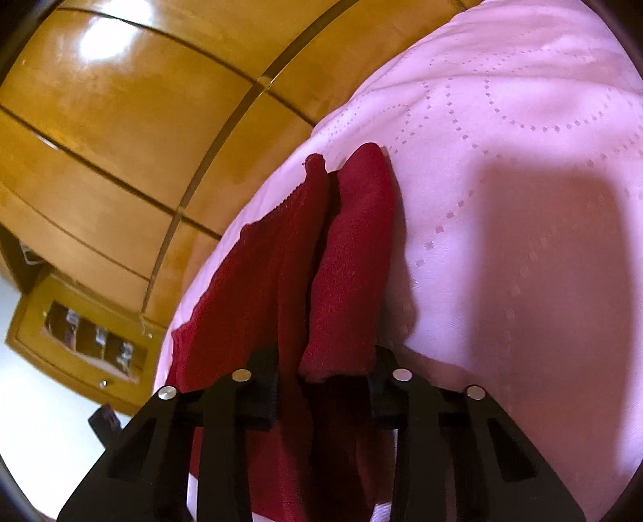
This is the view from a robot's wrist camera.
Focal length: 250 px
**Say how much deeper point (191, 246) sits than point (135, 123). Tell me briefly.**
Point (191, 246) is 30 centimetres farther back.

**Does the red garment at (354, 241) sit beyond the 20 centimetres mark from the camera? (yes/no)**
No

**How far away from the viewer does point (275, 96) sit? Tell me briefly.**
Roughly 35 centimetres from the viewpoint.

